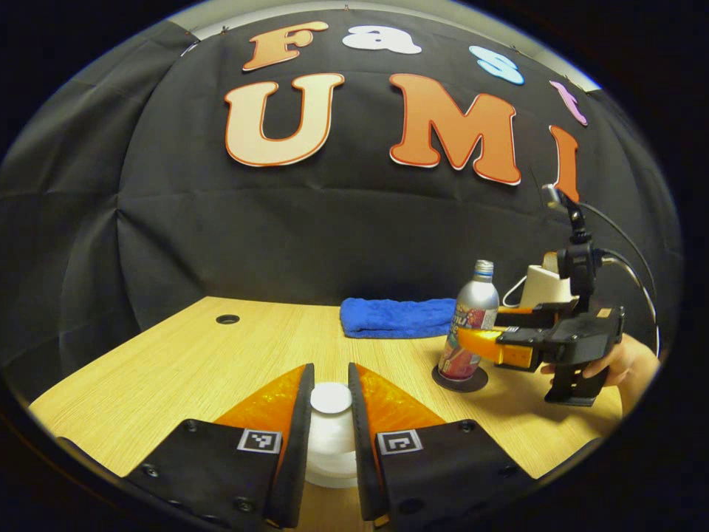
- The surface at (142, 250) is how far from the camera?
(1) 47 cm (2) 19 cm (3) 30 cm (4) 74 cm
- 1
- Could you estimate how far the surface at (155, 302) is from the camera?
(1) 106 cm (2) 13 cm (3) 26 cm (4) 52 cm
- 4
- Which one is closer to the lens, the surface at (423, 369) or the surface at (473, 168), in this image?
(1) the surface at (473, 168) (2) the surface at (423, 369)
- 2
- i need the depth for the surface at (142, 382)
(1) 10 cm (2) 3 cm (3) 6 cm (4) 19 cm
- 4
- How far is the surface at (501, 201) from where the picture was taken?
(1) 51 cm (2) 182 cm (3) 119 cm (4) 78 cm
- 1
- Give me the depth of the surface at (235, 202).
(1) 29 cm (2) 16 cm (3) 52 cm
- 3
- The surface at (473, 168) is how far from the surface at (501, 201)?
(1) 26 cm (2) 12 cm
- 2
